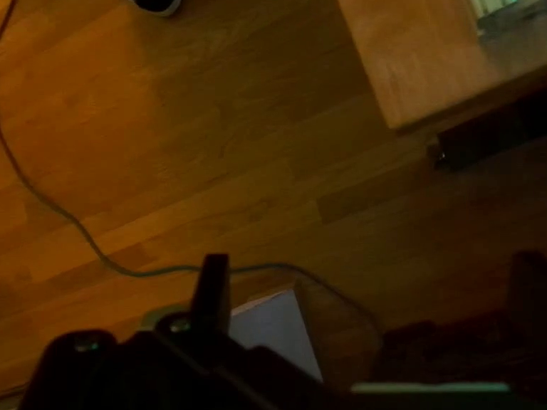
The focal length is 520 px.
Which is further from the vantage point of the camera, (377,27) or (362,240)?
(362,240)

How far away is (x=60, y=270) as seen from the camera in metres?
1.212

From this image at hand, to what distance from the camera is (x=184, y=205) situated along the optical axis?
110.5cm

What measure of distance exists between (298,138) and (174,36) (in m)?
0.350

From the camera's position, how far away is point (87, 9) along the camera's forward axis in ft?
3.825

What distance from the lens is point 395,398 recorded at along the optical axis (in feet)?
0.301

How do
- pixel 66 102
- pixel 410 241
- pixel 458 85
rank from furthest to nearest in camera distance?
pixel 66 102 > pixel 410 241 > pixel 458 85

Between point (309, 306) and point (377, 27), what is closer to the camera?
point (377, 27)

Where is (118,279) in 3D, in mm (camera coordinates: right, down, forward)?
(-343, 165, 1159)

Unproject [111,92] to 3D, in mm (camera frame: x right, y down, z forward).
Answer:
(-357, -248, 1156)

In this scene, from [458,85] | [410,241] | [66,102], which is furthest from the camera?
[66,102]

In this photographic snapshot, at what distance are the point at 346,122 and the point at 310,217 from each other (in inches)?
7.59

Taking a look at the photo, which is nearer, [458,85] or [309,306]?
[458,85]

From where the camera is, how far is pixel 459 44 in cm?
22.2

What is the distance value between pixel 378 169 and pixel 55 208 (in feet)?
2.470

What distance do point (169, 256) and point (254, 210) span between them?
0.221 m

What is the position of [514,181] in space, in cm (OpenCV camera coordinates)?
(40.8, -3.9, 88.4)

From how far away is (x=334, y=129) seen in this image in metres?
0.986

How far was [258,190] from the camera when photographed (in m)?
1.047

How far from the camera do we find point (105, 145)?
1168mm

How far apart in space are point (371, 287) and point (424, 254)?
0.385 ft

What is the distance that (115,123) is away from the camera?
1157 millimetres

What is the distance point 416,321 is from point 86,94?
0.854 metres
